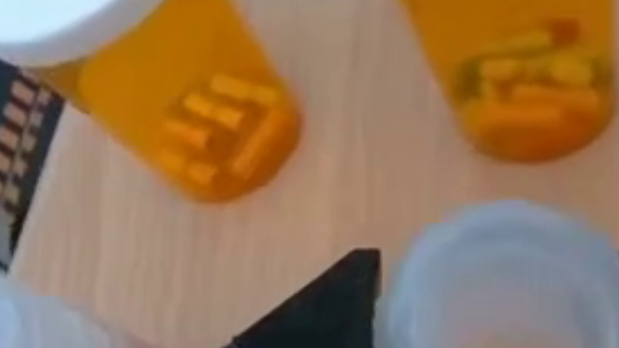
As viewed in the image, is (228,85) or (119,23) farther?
(228,85)

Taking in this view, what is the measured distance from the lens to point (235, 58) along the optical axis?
16.1 centimetres

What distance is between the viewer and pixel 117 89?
149 millimetres

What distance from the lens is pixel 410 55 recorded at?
0.186m

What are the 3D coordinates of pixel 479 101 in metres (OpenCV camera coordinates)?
(0.035, -0.015, 0.147)

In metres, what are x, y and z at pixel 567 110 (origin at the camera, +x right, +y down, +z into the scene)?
(0.053, -0.013, 0.145)

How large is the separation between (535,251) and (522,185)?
0.240 feet

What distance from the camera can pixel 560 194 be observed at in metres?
0.150

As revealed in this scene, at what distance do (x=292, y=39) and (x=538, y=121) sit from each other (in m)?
0.081

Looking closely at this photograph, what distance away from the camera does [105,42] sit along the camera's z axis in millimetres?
137

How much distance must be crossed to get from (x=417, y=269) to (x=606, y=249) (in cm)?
2.3

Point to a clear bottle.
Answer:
(513,346)

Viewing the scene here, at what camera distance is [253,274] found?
171mm

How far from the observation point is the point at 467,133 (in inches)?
6.33

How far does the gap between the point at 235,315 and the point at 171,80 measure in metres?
0.053

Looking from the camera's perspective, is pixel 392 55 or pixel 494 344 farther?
pixel 392 55

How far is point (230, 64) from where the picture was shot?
0.529 ft

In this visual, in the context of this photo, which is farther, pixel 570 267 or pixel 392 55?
pixel 392 55
